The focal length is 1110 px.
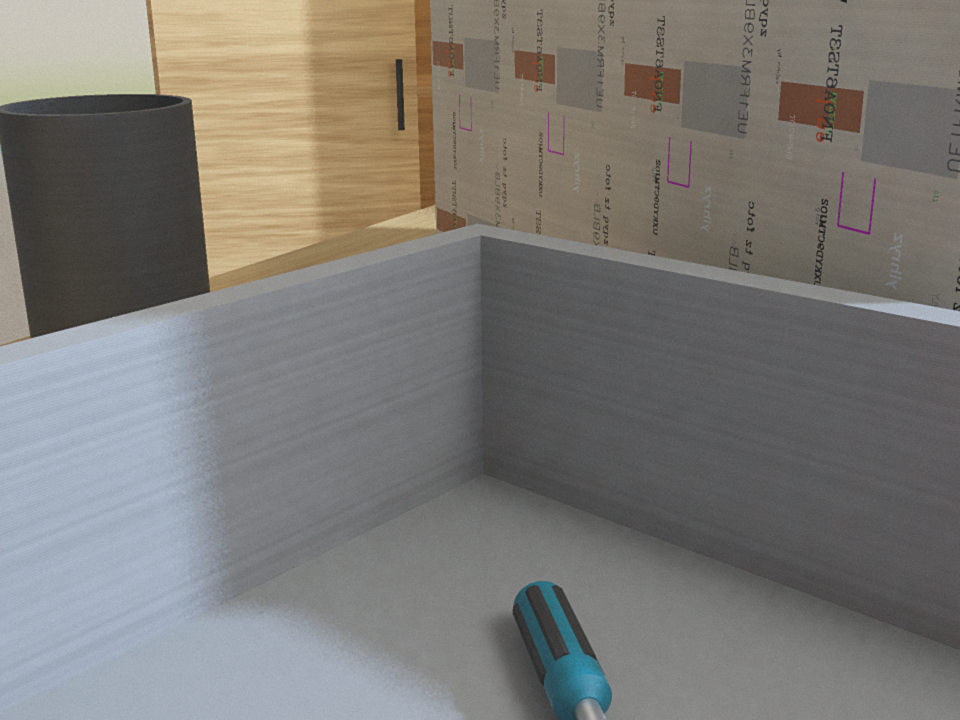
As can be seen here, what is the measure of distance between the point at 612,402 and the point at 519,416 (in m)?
0.034

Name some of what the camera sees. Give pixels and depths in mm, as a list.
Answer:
- mug (103, 205): 380 mm

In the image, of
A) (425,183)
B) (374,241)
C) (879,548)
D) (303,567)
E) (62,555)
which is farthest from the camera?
(425,183)

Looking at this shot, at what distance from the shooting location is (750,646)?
24.3cm

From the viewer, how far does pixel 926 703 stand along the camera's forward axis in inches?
8.80

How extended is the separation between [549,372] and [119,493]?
0.118 metres

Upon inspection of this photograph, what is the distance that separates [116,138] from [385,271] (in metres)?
0.148

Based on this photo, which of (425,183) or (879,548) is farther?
(425,183)

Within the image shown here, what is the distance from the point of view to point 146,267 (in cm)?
39.3

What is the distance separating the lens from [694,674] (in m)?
0.234

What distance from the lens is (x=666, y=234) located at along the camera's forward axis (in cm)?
34.4

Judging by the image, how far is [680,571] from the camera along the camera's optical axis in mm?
273

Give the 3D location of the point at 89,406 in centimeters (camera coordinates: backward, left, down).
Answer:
(-22.4, 7.9, 0.9)

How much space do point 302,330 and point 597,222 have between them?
0.147 meters

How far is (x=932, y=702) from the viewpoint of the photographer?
0.224 metres

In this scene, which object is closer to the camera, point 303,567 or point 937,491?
point 937,491

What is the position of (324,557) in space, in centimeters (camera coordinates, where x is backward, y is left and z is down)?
(-28.2, 4.0, 5.0)

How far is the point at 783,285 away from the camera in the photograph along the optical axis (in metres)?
0.252
